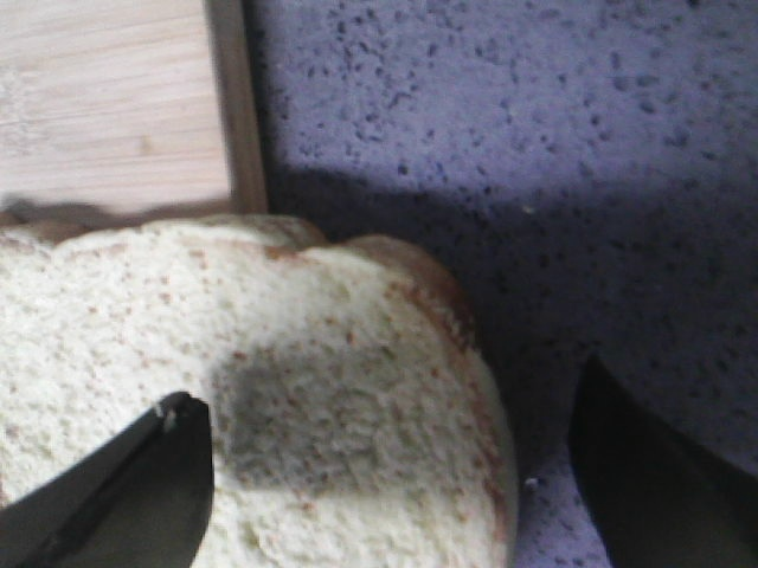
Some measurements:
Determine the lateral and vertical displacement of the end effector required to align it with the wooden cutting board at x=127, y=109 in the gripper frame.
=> left 6.5 cm, up 5.7 cm
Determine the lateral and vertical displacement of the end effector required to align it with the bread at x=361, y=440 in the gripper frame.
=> left 0.6 cm, down 0.6 cm
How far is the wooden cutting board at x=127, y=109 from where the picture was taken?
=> about 14.5 cm
